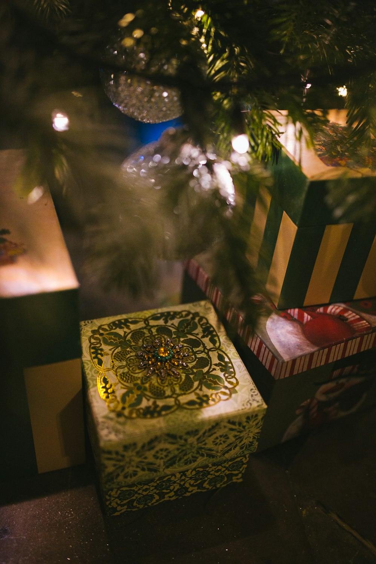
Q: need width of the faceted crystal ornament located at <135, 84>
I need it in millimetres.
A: Approximately 79 millimetres.
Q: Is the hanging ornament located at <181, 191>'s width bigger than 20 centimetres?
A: No.
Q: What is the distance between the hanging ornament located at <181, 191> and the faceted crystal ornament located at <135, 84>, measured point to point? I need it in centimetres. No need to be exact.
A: Approximately 12 centimetres.
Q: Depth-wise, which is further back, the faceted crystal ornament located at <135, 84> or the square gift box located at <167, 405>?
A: The square gift box.
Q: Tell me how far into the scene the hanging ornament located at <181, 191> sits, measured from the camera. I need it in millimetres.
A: Approximately 388 millimetres.
